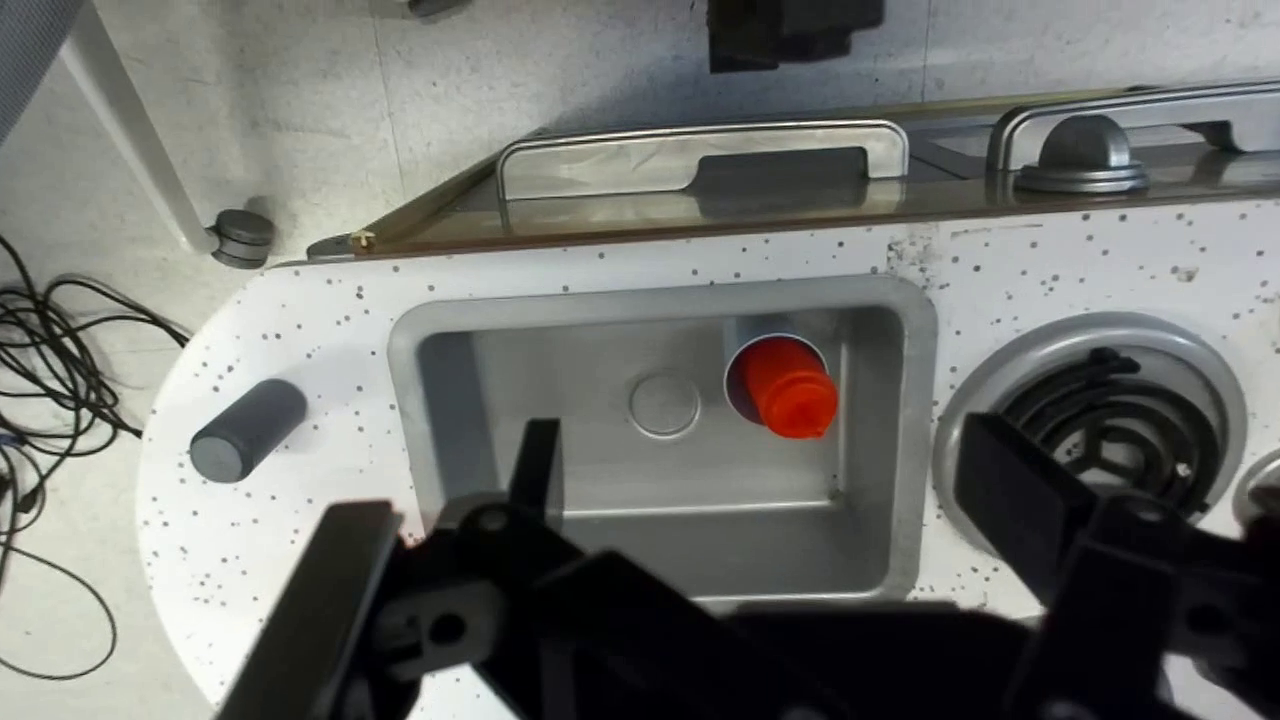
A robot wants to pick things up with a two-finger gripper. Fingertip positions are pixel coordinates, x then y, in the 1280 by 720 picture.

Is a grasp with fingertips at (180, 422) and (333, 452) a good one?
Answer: Yes

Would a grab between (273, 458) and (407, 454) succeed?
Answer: No

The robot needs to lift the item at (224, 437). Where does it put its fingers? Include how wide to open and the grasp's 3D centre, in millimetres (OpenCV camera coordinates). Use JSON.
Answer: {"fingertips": [[217, 384], [297, 464]], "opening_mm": 50, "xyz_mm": [-176, 30, 338]}

